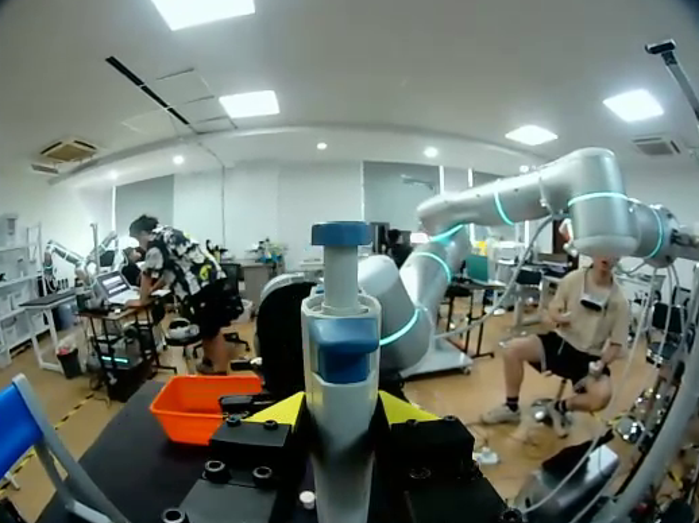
### What's the distance to point (400, 192) from the camera position?
From the viewpoint of this photo, point (400, 192) is 5.53 meters away.

### Which one is more distant from the lens: point (154, 162) or point (557, 271)?
Depth comparison of point (154, 162) and point (557, 271): the farther is point (154, 162).

### Guess how far point (412, 108) is from the lens.
From the lens, point (412, 108) is about 3.06 meters away.

### What's the distance between point (412, 108) and point (393, 194)?
As the crow flies, point (412, 108) to point (393, 194) is 2.51 meters.

### Find the difference in distance from the camera, point (311, 194) versus point (557, 279).
Measured from the camera, point (311, 194) sits behind point (557, 279) by 2.70 meters.

